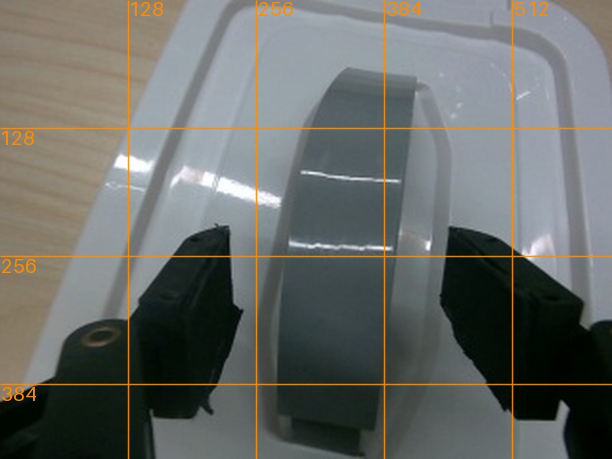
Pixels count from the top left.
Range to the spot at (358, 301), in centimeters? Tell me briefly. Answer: It's about 9 cm away.
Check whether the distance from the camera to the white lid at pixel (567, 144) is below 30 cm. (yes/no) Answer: yes
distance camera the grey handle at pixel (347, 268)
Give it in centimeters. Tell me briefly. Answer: Its depth is about 9 cm.
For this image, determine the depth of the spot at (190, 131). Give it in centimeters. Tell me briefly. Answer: The camera is 15 cm from the spot at (190, 131).
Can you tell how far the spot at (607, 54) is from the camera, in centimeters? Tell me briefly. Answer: It's roughly 18 cm from the lens.
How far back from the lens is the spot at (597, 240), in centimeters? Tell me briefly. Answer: It's roughly 13 cm from the lens.
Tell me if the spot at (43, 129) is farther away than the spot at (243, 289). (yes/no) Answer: yes
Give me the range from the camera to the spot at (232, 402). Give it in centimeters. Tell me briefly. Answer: 11 cm or so.
